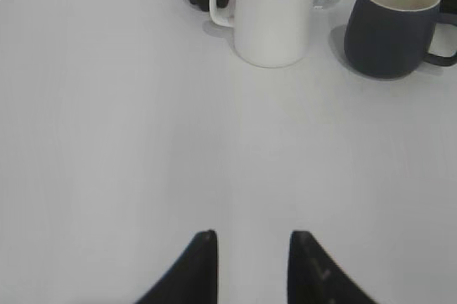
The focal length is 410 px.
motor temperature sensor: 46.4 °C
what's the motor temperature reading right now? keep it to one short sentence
the motor temperature reads 46.4 °C.
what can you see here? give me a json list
["white mug", "dark mug", "white tabletop", "black gripper fingers"]
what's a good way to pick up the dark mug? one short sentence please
grip it by the handle or the rim and keep it upright in case there's something in it.
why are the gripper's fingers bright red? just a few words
they aren't, they're black
In a straight line, how far is the white cup seen at (x=270, y=11) from the fingertips?
Around 35.8 centimetres
